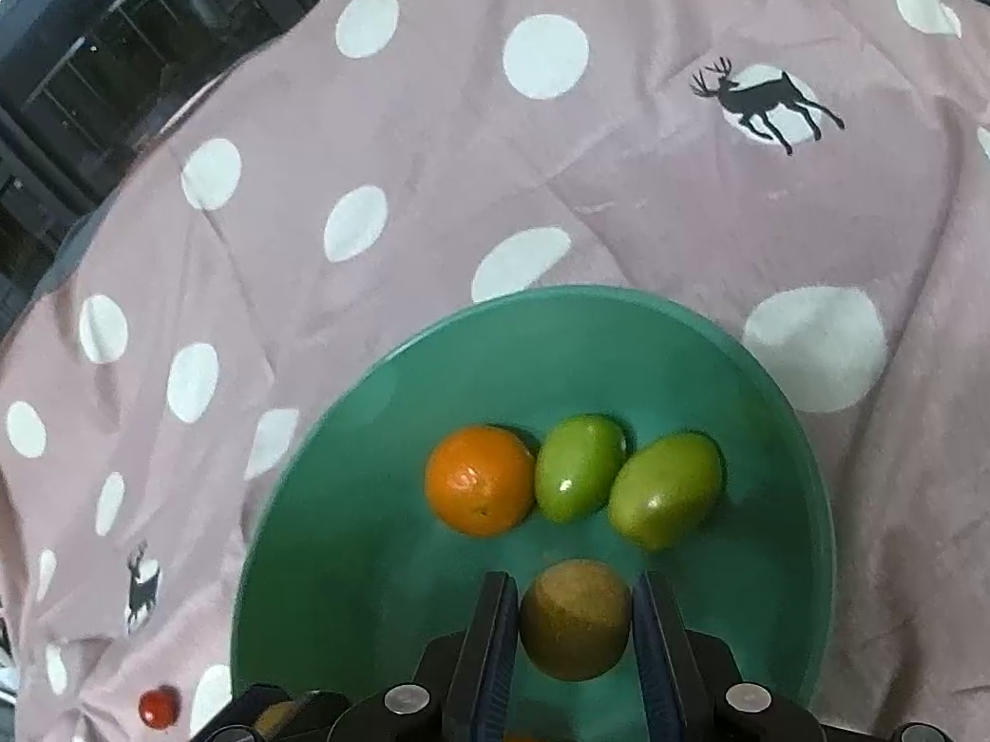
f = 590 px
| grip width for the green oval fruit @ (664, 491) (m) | 0.046 |
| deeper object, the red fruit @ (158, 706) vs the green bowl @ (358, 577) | red fruit |
